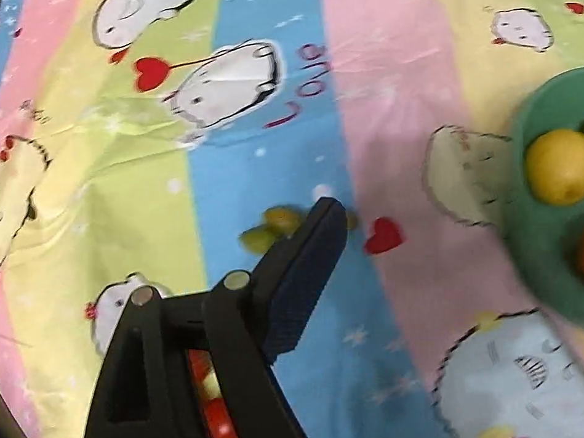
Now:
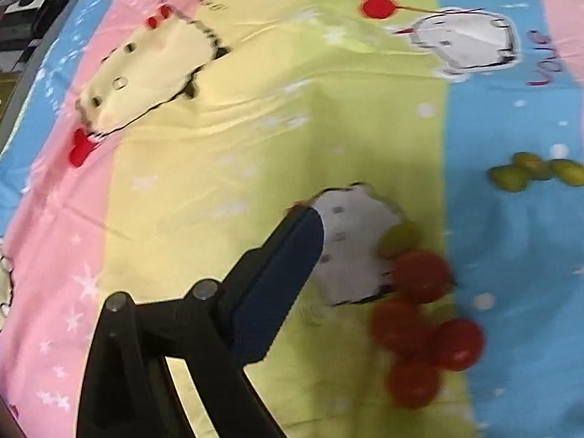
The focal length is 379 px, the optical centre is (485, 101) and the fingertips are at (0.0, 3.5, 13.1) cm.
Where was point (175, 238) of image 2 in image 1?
[52, 341]
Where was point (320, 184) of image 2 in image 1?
[103, 282]
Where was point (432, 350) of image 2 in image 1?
[207, 428]
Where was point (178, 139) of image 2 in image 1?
[33, 258]
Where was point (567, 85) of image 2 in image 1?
[317, 112]
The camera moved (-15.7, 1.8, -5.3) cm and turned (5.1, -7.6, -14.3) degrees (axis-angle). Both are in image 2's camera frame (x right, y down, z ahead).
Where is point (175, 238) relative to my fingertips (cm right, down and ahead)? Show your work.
In image 1: (52, 341)
Lens distortion: too large to triangulate
Depth by eye ≈ 16.1 cm
Right of the camera ≈ -19.0 cm
Down from the camera ≈ 8.4 cm
From the fingertips = (right, down, depth) - fingertips = (-19.0, 8.4, 16.1) - (0.0, 3.5, 13.1) = (-19.0, 4.9, 3.0) cm
Would closing now pinch that exact spot? no
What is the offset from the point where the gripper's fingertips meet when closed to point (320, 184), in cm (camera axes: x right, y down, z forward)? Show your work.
In image 1: (103, 282)
Lens distortion: too large to triangulate
Depth by eye ≈ 20.1 cm
Right of the camera ≈ -9.6 cm
Down from the camera ≈ 4.8 cm
From the fingertips = (right, down, depth) - fingertips = (-9.6, 4.8, 20.1) - (0.0, 3.5, 13.1) = (-9.6, 1.3, 7.0) cm
Would closing now pinch that exact spot? no
